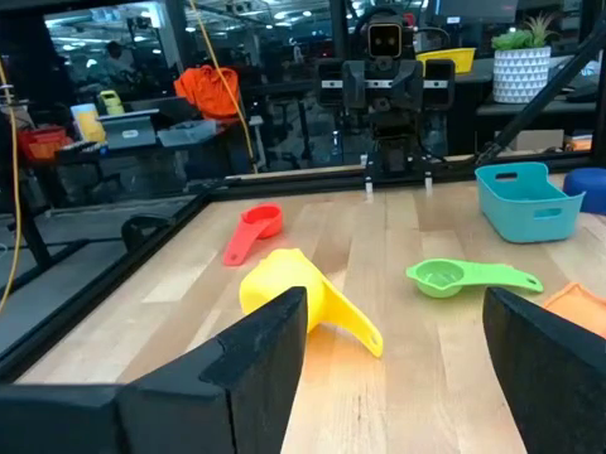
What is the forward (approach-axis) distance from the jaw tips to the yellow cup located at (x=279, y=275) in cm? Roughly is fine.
about 22 centimetres
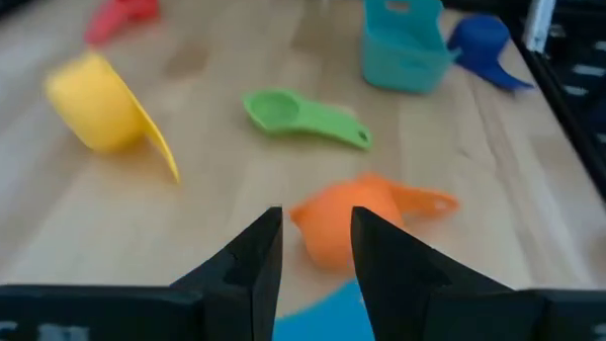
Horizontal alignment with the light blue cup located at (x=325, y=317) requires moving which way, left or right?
right
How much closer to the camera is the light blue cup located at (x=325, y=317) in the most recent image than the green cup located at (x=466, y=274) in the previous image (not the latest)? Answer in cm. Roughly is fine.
20 centimetres
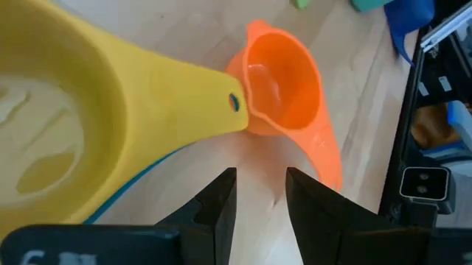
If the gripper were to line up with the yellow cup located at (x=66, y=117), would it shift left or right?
left
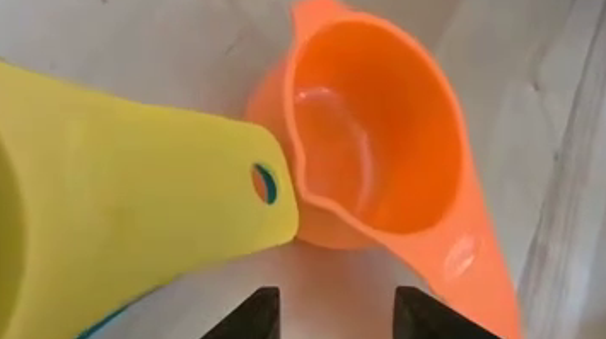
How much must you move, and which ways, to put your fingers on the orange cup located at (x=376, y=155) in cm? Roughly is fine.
right 2 centimetres, then up 1 centimetre, then forward 10 centimetres
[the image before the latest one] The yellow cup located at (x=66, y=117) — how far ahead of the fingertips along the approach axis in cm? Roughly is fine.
about 1 centimetre
